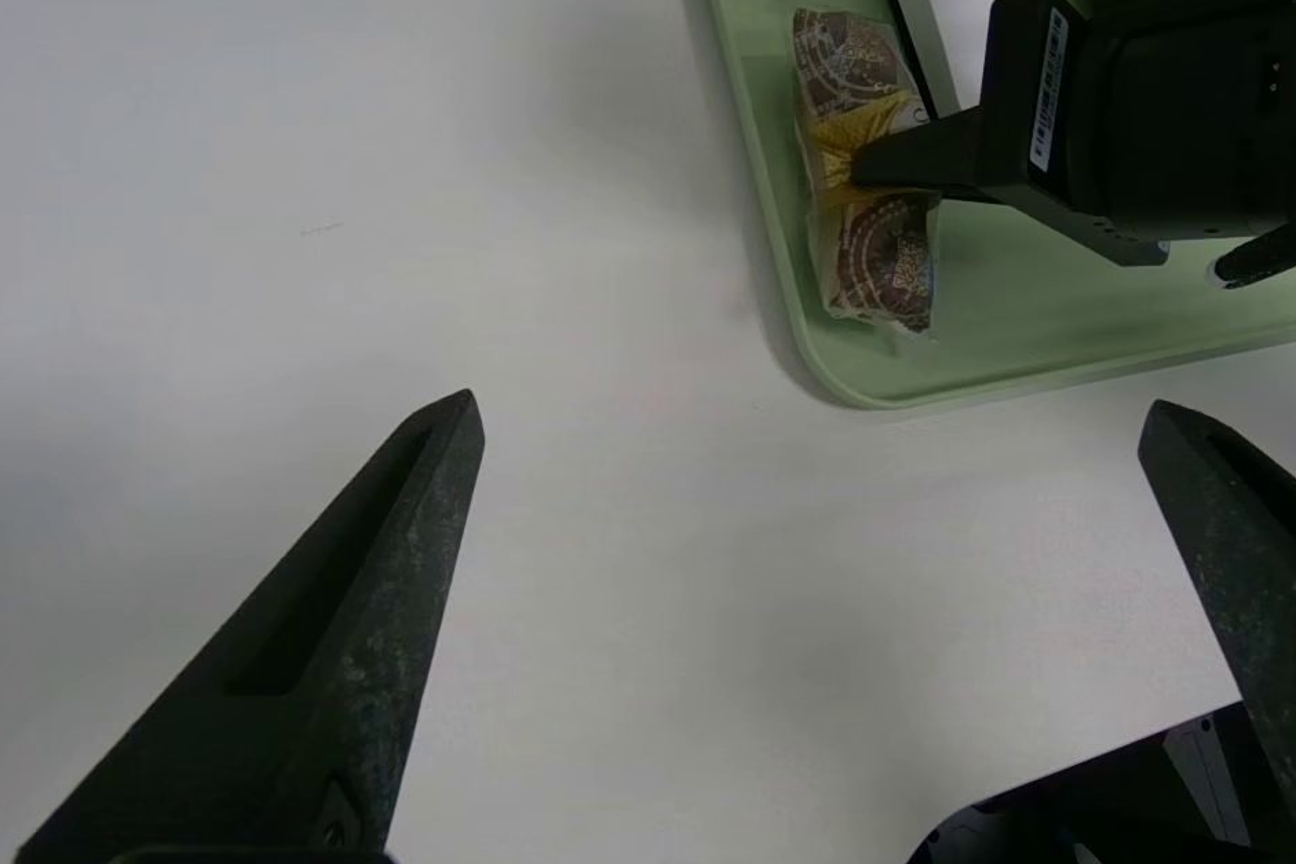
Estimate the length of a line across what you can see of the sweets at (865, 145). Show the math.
Physical span ≈ 11.5 cm
Opposite edges: (851, 11), (885, 326)
Span in the image = √((885 − 851)² + (326 − 11)²) = 317 px
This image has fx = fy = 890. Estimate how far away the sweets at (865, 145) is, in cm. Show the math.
Distance = focal length × physical span / span in the image = 890 × 11.5 / 317 = 32.3 cm
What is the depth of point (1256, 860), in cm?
38.8
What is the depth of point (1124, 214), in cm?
24.3
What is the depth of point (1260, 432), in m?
0.39
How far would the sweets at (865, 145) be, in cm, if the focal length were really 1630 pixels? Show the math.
Distance = focal length × physical span / span in the image = 1630 × 11.5 / 317 = 59.1 cm
